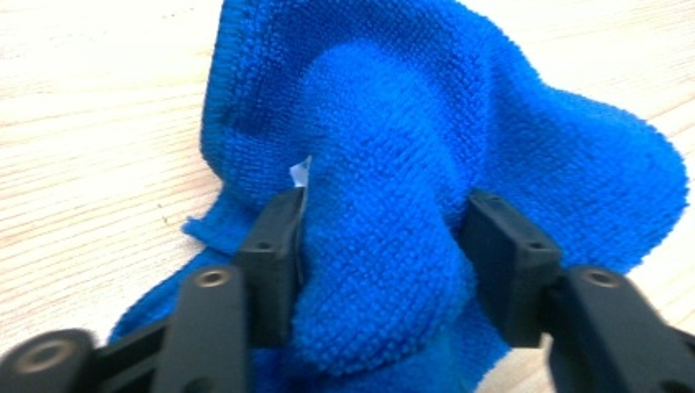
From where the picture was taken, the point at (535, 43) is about 16.9 cm away.
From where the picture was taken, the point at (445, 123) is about 9.3 cm away.
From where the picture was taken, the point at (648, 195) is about 8.3 cm away.
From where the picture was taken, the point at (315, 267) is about 7.4 cm away.
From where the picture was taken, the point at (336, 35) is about 9.5 cm away.
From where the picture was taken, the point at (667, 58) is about 17.2 cm away.
